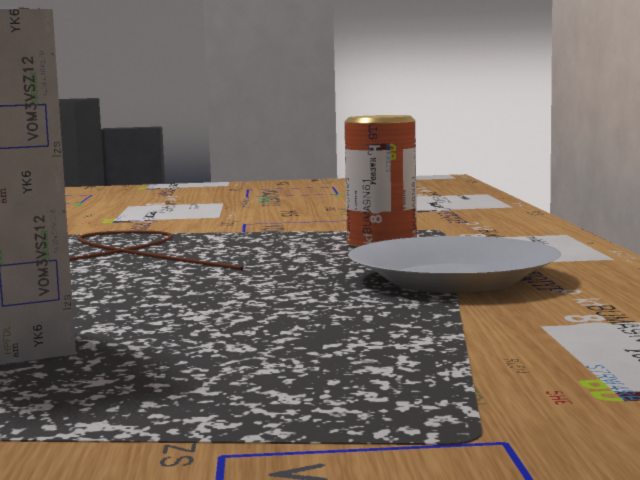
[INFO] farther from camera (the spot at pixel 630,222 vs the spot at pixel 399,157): the spot at pixel 630,222
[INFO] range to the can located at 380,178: 914 mm
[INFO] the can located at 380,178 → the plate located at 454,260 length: 118 mm
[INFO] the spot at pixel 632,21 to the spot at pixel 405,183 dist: 502 mm
